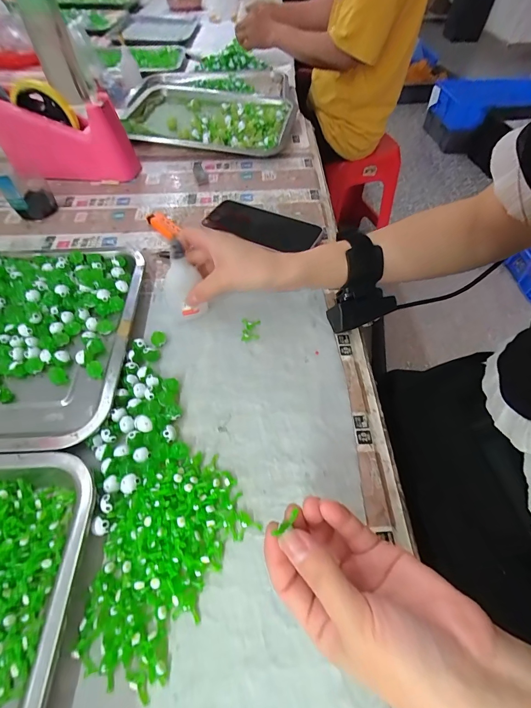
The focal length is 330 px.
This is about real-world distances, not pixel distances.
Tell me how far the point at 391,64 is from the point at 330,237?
809 millimetres

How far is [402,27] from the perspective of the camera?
2.738 ft

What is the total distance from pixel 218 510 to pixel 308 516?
0.10m

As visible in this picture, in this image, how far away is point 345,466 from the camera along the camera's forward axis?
283 millimetres

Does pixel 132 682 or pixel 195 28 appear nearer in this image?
pixel 132 682

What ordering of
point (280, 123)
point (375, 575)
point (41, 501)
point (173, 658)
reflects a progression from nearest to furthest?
1. point (375, 575)
2. point (173, 658)
3. point (41, 501)
4. point (280, 123)

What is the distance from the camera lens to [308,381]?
33.0 cm

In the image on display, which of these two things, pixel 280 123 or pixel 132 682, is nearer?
pixel 132 682

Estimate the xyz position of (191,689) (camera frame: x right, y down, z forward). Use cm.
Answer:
(-4.6, 20.7, 20.5)

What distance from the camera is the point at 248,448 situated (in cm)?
29.2

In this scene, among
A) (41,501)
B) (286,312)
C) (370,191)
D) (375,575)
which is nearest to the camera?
(375,575)

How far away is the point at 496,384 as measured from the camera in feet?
0.90

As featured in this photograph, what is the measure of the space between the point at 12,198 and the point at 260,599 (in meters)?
0.58

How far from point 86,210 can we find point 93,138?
118 millimetres

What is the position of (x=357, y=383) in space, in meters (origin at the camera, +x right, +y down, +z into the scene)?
(0.090, 0.029, 0.326)

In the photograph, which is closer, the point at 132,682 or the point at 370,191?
the point at 132,682

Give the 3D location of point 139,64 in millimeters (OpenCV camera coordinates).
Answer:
(-343, -791, 908)

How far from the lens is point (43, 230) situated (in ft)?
1.59

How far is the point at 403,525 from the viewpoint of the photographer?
261 mm

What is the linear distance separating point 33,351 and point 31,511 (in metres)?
0.16

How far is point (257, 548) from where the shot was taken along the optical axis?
0.25 metres

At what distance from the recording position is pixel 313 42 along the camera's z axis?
93.3 centimetres

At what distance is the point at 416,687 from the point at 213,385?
0.817ft
